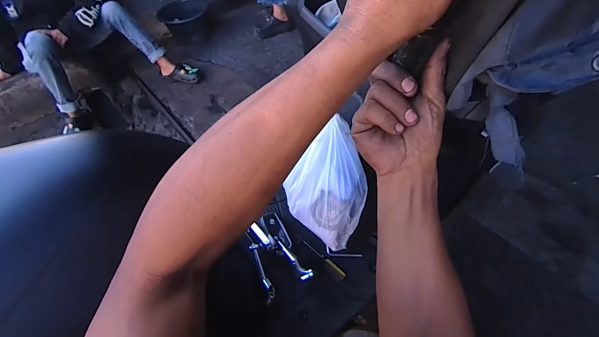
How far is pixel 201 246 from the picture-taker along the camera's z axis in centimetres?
22.8

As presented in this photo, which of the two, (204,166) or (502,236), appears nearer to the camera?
(204,166)

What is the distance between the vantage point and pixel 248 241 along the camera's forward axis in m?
0.626

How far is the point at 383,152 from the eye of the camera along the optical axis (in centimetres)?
29.4

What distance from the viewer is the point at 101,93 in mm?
1649

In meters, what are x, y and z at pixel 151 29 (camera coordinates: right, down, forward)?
(-0.914, -0.857, 1.830)

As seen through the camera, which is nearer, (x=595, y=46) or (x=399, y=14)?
(x=399, y=14)

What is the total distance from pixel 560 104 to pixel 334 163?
45.08 inches

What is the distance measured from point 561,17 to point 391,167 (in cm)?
16.5

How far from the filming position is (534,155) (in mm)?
1006

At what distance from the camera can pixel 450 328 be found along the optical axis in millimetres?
305

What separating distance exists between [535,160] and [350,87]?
3.585 ft

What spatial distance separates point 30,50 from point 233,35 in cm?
93.3

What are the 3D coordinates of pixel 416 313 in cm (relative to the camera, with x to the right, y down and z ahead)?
(12.3, 15.1, 31.1)

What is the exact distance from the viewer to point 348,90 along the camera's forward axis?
8.69 inches

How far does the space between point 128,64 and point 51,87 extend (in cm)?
47.1

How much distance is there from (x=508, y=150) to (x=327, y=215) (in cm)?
26.1

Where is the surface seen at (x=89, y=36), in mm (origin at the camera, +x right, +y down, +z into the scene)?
(-979, -614, 1387)

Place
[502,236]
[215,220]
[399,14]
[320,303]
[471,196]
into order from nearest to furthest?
[399,14] → [215,220] → [320,303] → [502,236] → [471,196]

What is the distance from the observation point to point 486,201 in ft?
3.225

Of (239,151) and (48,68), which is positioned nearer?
(239,151)

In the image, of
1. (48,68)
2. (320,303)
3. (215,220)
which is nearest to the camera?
(215,220)

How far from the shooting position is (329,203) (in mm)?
467
